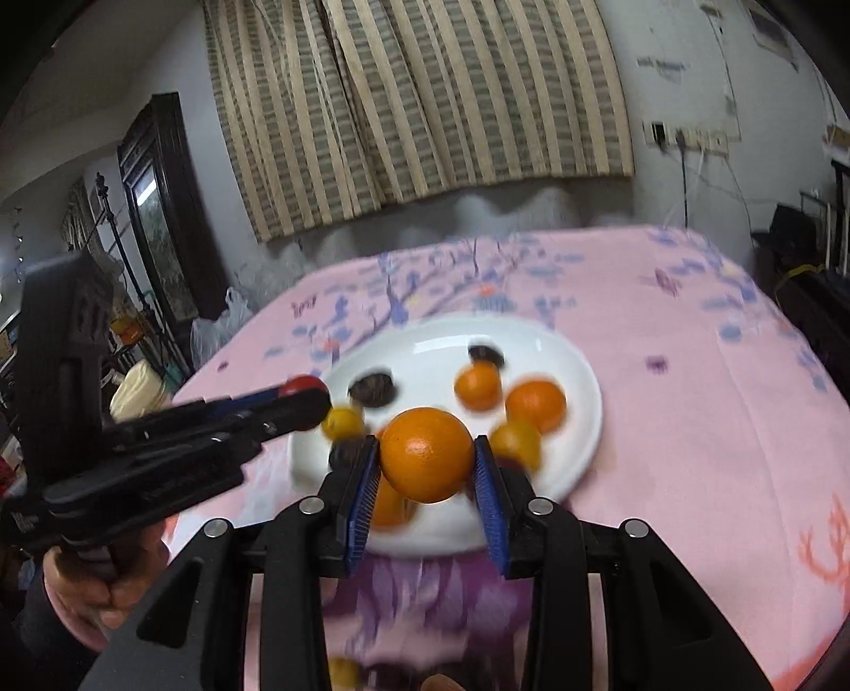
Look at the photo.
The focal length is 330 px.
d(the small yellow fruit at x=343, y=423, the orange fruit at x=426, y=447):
160 mm
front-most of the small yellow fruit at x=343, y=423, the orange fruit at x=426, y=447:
The orange fruit
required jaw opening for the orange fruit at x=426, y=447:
31 mm
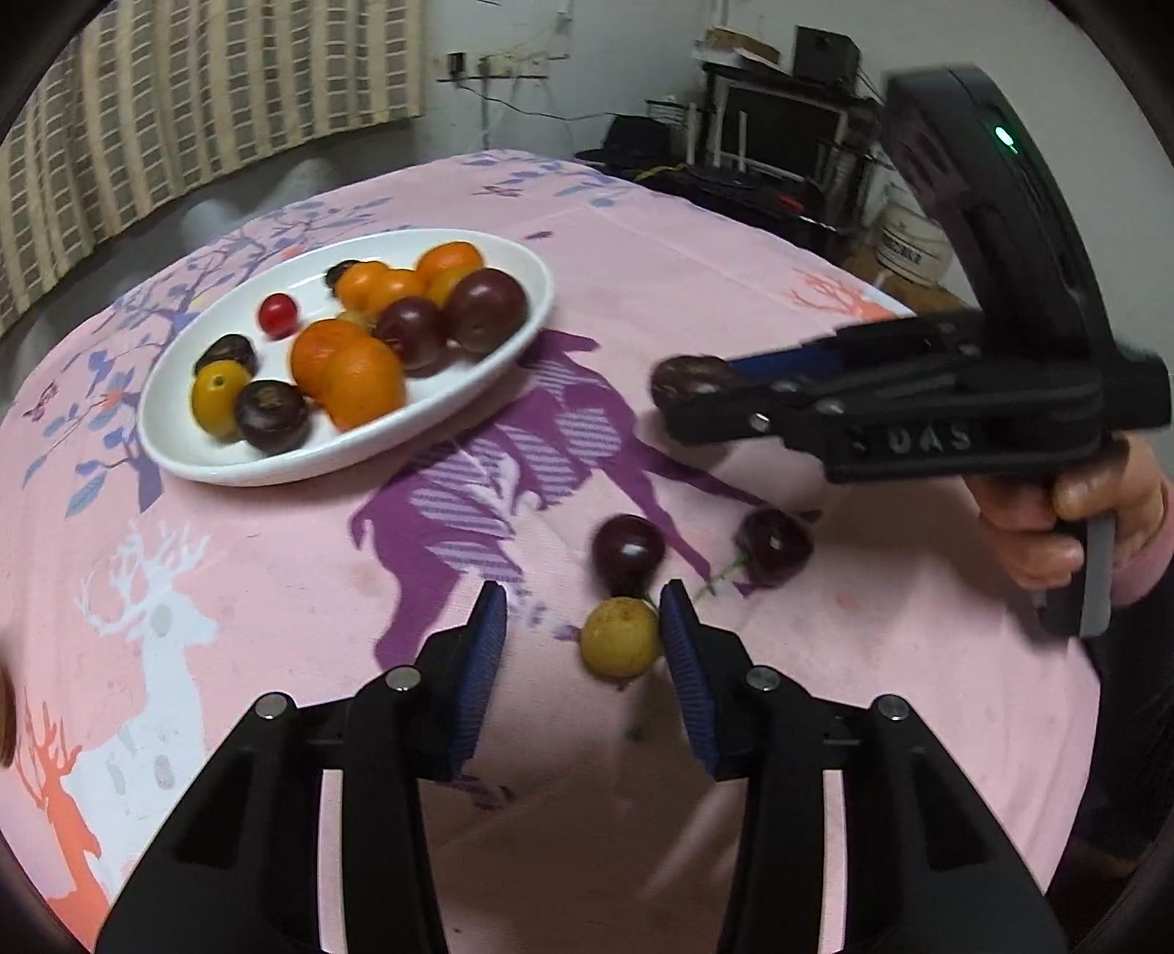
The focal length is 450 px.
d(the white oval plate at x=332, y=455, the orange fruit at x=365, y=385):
29 mm
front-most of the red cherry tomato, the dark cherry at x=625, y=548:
The dark cherry
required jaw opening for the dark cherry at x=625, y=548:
22 mm
